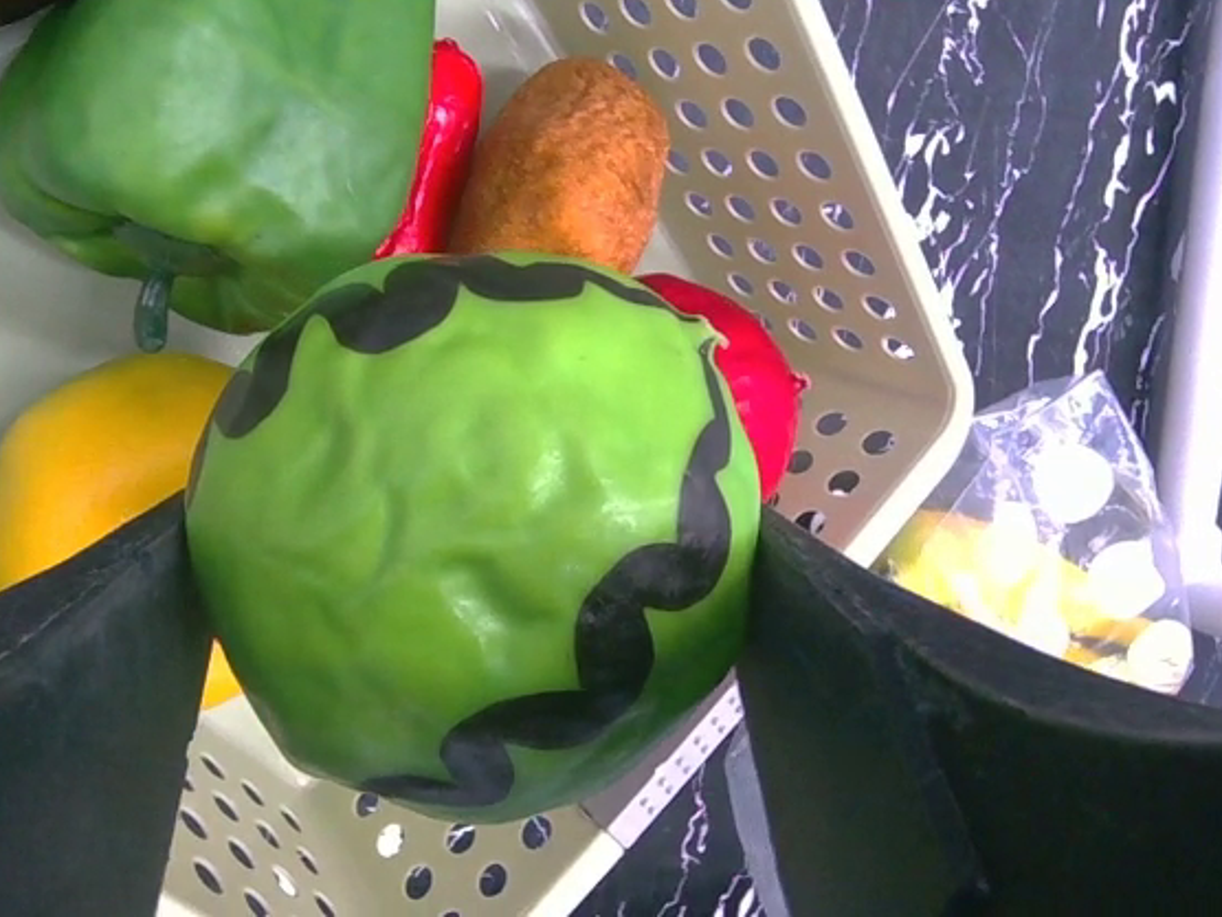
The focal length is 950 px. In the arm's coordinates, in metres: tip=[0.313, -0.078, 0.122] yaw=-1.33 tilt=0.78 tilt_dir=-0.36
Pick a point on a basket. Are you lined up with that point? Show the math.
Basket: at (803, 150)
Where the gripper would land if lowered straight down: (471, 511)
Error right in the picture ≈ 0.103 m
Error up in the picture ≈ 0.055 m
Picture right, in the arm's axes = (cos(yaw), sin(yaw)) = (cos(-1.33), sin(-1.33)) = (0.238, -0.971)
Picture up, in the arm's axes = (-sin(yaw), cos(yaw)) = (0.971, 0.238)
Move = error right × picture right + error up × picture up = 0.103 × (0.238, -0.971) + 0.055 × (0.971, 0.238) = (0.078, -0.087) m
Goal = tip + move = (0.313, -0.078) + (0.078, -0.087) = (0.391, -0.165) m
Distance to move = √(0.078² + (-0.087)²) = 0.117 m
Lined up (within 0.02 m)? 0.117 ≥ 0.02, so no
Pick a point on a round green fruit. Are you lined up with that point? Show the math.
Round green fruit: at (451, 414)
Where the gripper would land if lowered straight down: (471, 511)
Error right in the picture ≈ -0.023 m
Error up in the picture ≈ 0.028 m
Picture right, in the arm's axes = (cos(yaw), sin(yaw)) = (cos(-1.33), sin(-1.33)) = (0.238, -0.971)
Picture up, in the arm's axes = (-sin(yaw), cos(yaw)) = (0.971, 0.238)
Move = error right × picture right + error up × picture up = -0.023 × (0.238, -0.971) + 0.028 × (0.971, 0.238) = (0.022, 0.029) m
Goal = tip + move = (0.313, -0.078) + (0.022, 0.029) = (0.335, -0.049) m
Distance to move = √(0.022² + 0.029²) = 0.036 m
Lined up (within 0.02 m)? 0.036 ≥ 0.02, so no
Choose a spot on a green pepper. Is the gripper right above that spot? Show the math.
Green pepper: at (234, 82)
Where the gripper would land if lowered straight down: (471, 511)
Error right in the picture ≈ -0.024 m
Error up in the picture ≈ 0.065 m
Picture right, in the arm's axes = (cos(yaw), sin(yaw)) = (cos(-1.33), sin(-1.33)) = (0.238, -0.971)
Picture up, in the arm's axes = (-sin(yaw), cos(yaw)) = (0.971, 0.238)
Move = error right × picture right + error up × picture up = -0.024 × (0.238, -0.971) + 0.065 × (0.971, 0.238) = (0.057, 0.039) m
Goal = tip + move = (0.313, -0.078) + (0.057, 0.039) = (0.370, -0.039) m
Distance to move = √(0.057² + 0.039²) = 0.069 m
Lined up (within 0.02 m)? 0.069 ≥ 0.02, so no
